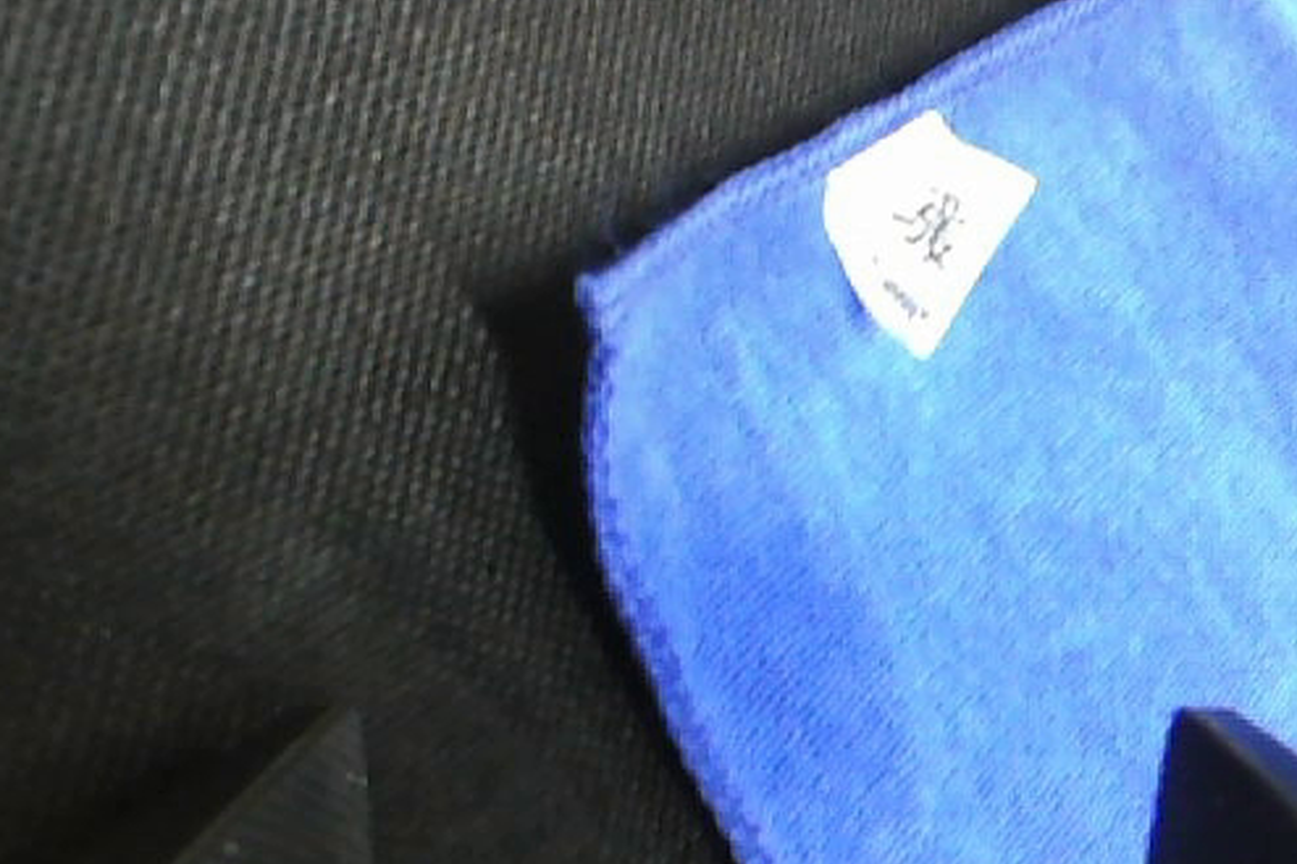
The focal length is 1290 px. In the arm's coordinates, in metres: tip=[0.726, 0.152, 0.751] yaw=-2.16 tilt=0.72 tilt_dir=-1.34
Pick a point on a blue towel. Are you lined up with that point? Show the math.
Blue towel: pixel (1248, 439)
Spot straight below the gripper: (630, 773)
Offset right in the image ≈ 0.114 m
Offset up in the image ≈ 0.050 m
Image right, in the arm's axes = (cos(yaw), sin(yaw)) = (cos(-2.16), sin(-2.16)) = (-0.556, -0.831)
Image up, in the arm's axes = (-sin(yaw), cos(yaw)) = (0.831, -0.556)
Move = offset right × image right + offset up × image up = 0.114 × (-0.556, -0.831) + 0.050 × (0.831, -0.556) = (-0.022, -0.123) m
Target = tip + move = (0.726, 0.152) + (-0.022, -0.123) = (0.704, 0.029) m
Length of the move = √((-0.022)² + (-0.123)²) = 0.125 m
Lined up (within 0.02 m)? 0.125 ≥ 0.02, so no
